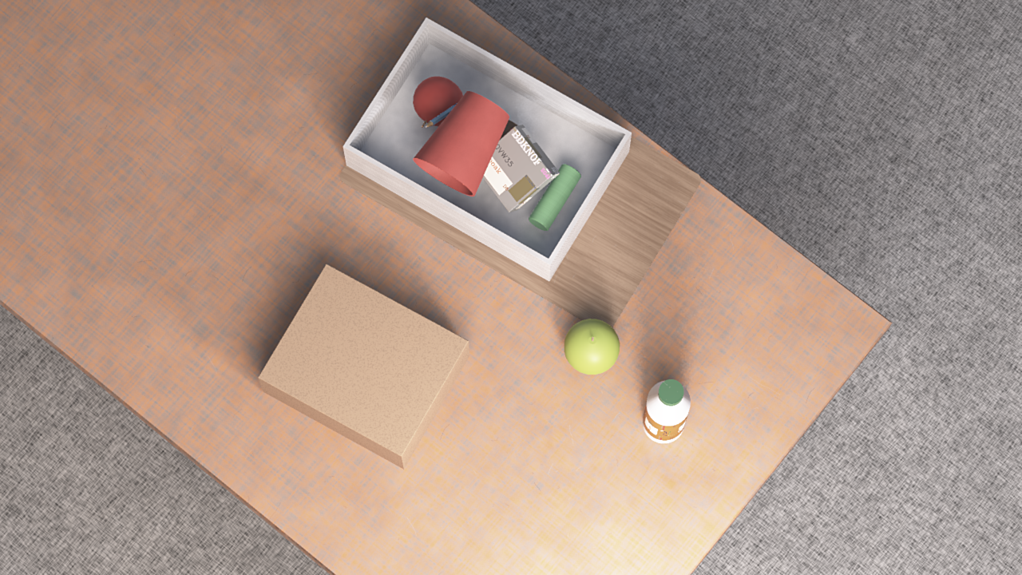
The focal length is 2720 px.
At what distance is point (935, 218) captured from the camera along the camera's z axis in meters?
4.07

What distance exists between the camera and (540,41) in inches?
163.31

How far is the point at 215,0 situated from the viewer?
3519 millimetres

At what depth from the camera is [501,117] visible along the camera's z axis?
3346 mm

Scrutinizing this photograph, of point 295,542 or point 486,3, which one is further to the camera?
point 486,3

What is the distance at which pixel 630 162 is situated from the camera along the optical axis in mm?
3459

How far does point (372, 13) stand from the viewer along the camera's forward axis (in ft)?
11.53

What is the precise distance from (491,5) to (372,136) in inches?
29.66

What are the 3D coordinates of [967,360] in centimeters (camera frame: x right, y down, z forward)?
(67.4, 10.8, 401.3)

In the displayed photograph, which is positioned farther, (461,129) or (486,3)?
(486,3)

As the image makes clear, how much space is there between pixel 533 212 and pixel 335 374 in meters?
0.33

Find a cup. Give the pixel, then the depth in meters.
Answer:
[464,144], 3.322 meters

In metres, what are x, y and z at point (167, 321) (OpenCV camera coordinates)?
(-0.431, 0.043, 3.403)

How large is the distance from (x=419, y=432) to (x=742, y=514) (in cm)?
79.1

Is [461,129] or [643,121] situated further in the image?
[643,121]

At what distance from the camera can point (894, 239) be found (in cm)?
406.4

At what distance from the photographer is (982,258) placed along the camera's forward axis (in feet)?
13.31

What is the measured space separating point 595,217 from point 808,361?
32.4 cm
